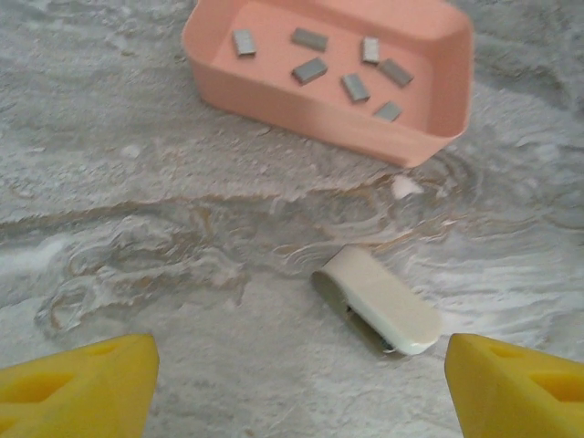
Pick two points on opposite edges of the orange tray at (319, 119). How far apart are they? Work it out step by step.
True size: about 17.8 cm
Edge pixels: (196, 83), (471, 83)
Size in the image = 471 - 196 = 275 px
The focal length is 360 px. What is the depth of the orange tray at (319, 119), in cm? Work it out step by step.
Depth = focal length * true size / size in the image = 360 * 17.8 / 275 = 23.3 cm
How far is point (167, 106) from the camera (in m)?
0.240
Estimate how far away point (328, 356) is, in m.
0.192
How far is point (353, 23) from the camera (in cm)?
29.1
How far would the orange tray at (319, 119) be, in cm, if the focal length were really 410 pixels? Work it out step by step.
Depth = focal length * true size / size in the image = 410 * 17.8 / 275 = 26.5 cm
